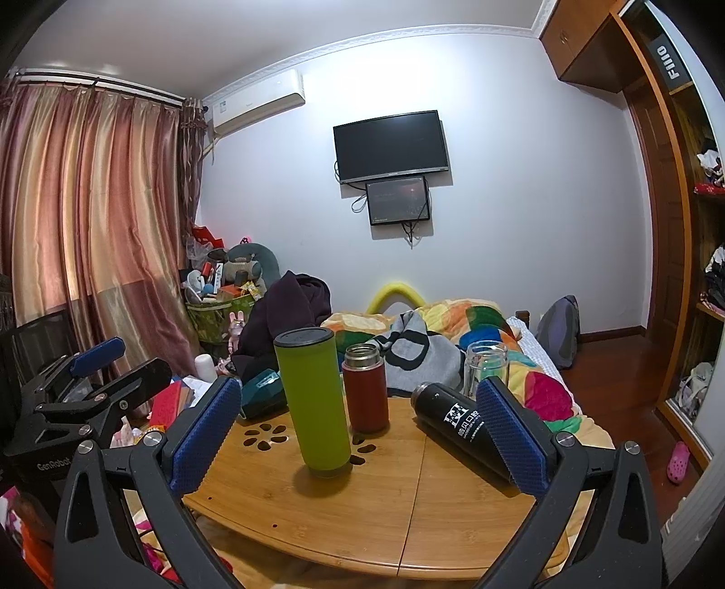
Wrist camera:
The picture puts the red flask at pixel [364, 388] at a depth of 0.37 m.
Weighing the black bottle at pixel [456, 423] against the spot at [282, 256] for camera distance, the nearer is the black bottle at pixel [456, 423].
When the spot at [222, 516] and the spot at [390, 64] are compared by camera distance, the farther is the spot at [390, 64].
